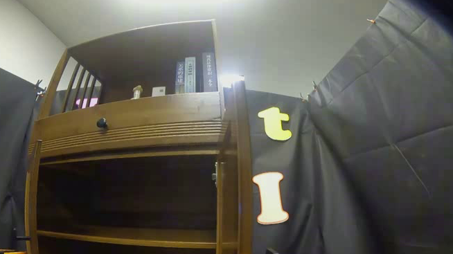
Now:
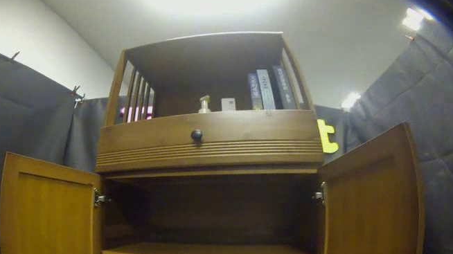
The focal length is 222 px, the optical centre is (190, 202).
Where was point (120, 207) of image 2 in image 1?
[53, 191]
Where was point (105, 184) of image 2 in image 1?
[39, 170]
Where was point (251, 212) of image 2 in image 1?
[184, 197]
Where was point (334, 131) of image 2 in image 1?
[288, 118]
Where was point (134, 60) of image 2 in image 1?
[76, 56]
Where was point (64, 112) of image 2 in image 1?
[26, 105]
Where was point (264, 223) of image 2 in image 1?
[197, 208]
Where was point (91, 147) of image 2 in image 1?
hidden
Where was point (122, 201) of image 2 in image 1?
[56, 186]
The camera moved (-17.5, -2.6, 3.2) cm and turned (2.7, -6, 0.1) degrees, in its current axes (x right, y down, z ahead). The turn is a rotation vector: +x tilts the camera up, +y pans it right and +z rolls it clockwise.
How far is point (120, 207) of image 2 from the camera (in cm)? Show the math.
Same point in image 1: (53, 191)
Lens distortion: too large to triangulate
Depth ≈ 67.1 cm
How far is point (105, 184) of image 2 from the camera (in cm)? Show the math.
Same point in image 1: (39, 170)
Lens distortion: too large to triangulate
Depth ≈ 58.1 cm
